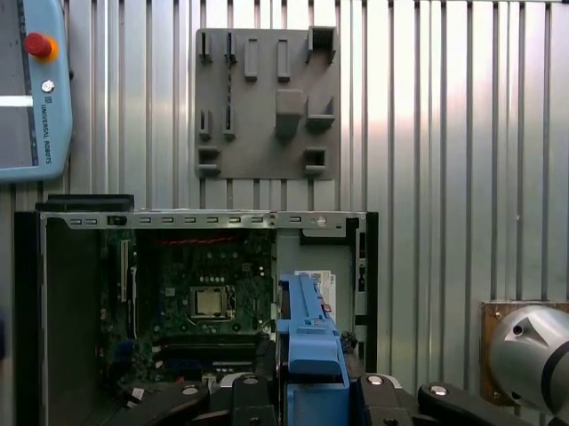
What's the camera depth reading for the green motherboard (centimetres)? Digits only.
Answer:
50.0
